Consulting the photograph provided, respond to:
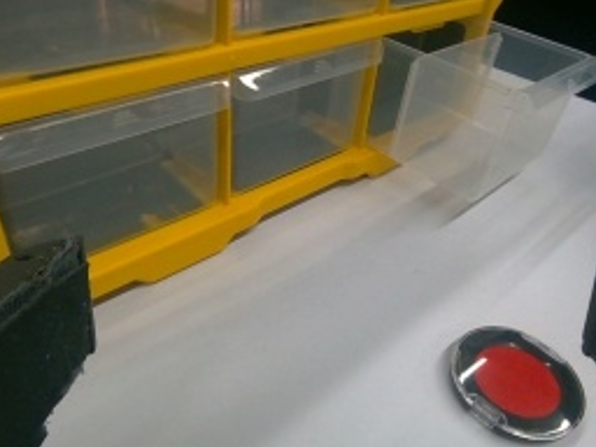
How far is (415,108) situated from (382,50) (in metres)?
0.043

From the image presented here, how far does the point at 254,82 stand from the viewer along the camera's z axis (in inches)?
10.41

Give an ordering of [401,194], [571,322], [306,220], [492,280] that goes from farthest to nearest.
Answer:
[401,194] > [306,220] > [492,280] > [571,322]

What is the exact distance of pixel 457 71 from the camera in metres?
0.301

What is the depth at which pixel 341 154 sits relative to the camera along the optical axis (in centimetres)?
36.7

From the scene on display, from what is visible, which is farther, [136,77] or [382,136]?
[382,136]

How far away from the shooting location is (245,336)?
263mm

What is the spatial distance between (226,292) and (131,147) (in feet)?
0.313

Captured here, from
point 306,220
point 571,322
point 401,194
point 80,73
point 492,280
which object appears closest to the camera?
point 80,73

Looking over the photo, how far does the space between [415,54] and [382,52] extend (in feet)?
0.076

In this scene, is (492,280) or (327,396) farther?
(492,280)

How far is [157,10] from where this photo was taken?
219 mm

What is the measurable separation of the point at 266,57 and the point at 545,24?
0.493 metres

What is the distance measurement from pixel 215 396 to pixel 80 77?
0.497 feet

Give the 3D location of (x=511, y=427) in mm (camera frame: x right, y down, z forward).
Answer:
(94, 91, 224)

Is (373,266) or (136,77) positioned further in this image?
(373,266)

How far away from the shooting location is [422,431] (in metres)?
0.229

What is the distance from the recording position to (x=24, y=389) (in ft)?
0.221

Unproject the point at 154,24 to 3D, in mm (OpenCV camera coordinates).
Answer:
(-63, -88, 221)

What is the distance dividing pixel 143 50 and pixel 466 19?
0.277m

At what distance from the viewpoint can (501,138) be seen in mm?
303

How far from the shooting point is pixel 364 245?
12.95 inches

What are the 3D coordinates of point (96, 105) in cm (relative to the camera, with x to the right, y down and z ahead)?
(-8.6, -5.0, 21.4)
